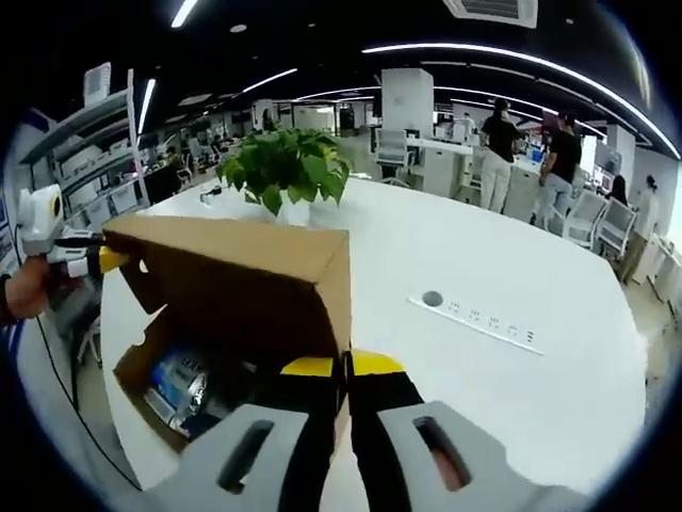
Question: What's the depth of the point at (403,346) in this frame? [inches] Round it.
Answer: 12

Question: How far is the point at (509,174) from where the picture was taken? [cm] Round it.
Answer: 183

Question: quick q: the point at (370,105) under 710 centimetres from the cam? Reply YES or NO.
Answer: YES.

